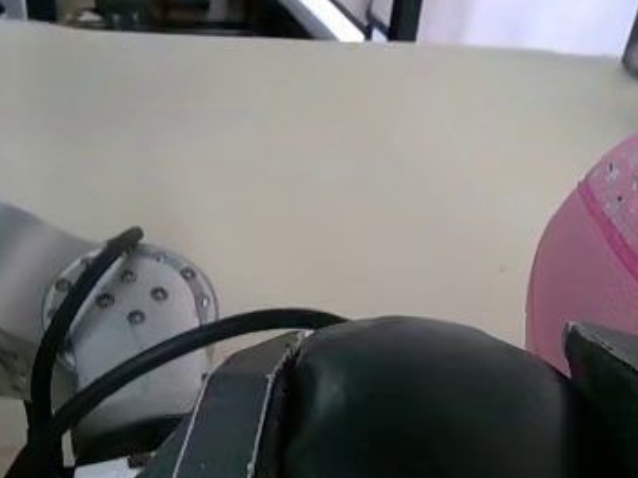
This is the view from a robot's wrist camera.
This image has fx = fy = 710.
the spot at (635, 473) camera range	6.6 cm
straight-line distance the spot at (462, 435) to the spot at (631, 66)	81.6 cm
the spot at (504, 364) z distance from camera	7.5 cm
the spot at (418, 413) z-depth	6.8 cm
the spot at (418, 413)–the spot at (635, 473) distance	2.3 cm
